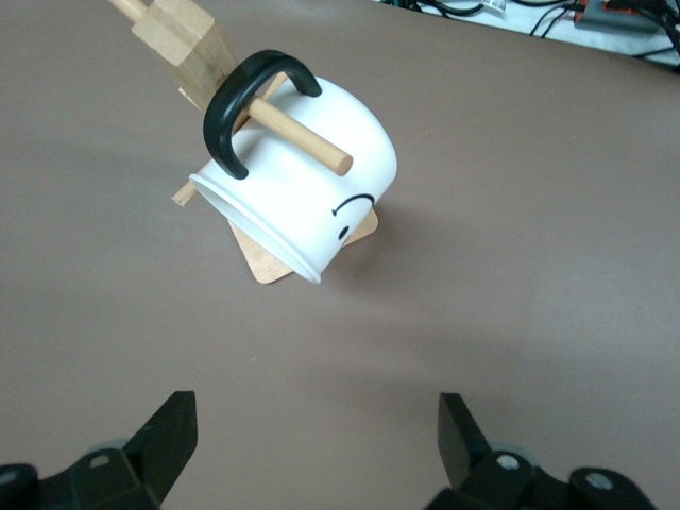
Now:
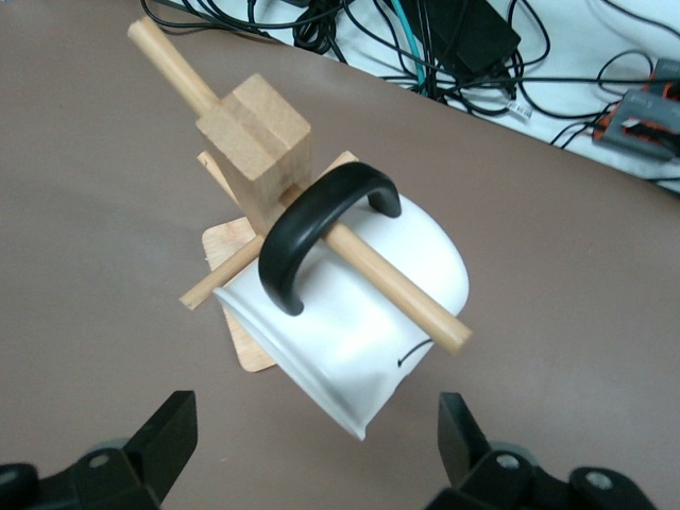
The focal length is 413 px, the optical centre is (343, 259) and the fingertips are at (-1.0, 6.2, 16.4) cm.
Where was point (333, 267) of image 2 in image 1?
[270, 140]
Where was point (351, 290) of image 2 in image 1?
[284, 156]
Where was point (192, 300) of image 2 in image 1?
[182, 197]
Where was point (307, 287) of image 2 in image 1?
[251, 158]
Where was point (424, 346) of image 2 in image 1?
[359, 201]
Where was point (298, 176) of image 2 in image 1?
[224, 67]
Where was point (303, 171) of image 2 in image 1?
[227, 62]
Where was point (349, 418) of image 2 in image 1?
[305, 263]
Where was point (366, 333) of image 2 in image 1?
[300, 187]
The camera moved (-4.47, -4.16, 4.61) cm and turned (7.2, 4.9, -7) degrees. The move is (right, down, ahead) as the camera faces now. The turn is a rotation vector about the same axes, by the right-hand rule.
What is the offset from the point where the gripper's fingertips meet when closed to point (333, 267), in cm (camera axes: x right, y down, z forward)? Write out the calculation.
Match in image 1: (270, 140)
Lens distortion: small
With the camera's turn undone = (270, 140) rotated by (-7.2, -4.9, 7) degrees = (248, 183)
Shift in x = 248 − 333 = -85 px
Pixels from centre = 248 − 343 = -95 px
Depth = (focal length × move right − pixels from centre × move ahead) / shift = (413 × (-4.47) − (-95) × 4.61) / (-85) = (-1846.11 − (-437.95)) / (-85) = -1408.16 / (-85) = 16.6 cm
Right of the camera = (x − centre x) × depth / focal length = (333 − 343) × 16.6 / 413 = -0.4 cm
Down from the camera = (y − centre y) × depth / focal length = (267 − 259) × 16.6 / 413 = 0.3 cm
From the fingertips = (right, down, depth) − fingertips = (-0.4, 0.3, 16.6) − (-1.0, 6.2, 16.4) = (0.6, -5.9, 0.2) cm
Would closing now pinch that exact spot? no
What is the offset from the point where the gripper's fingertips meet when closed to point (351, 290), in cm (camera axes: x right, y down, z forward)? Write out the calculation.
Match in image 1: (284, 156)
Lens distortion: small
With the camera's turn undone = (284, 156) rotated by (-7.2, -4.9, 7) degrees = (259, 200)
Shift in x = 259 − 351 = -92 px
Pixels from centre = 259 − 343 = -84 px
Depth = (focal length × move right − pixels from centre × move ahead) / shift = (413 × (-4.47) − (-84) × 4.61) / (-92) = (-1846.11 − (-387.24)) / (-92) = -1458.87 / (-92) = 15.9 cm
Right of the camera = (x − centre x) × depth / focal length = (351 − 343) × 15.9 / 413 = 0.3 cm
Down from the camera = (y − centre y) × depth / focal length = (290 − 259) × 15.9 / 413 = 1.2 cm
From the fingertips = (right, down, depth) − fingertips = (0.3, 1.2, 15.9) − (-1.0, 6.2, 16.4) = (1.3, -5.0, -0.5) cm
Would closing now pinch that exact spot? no
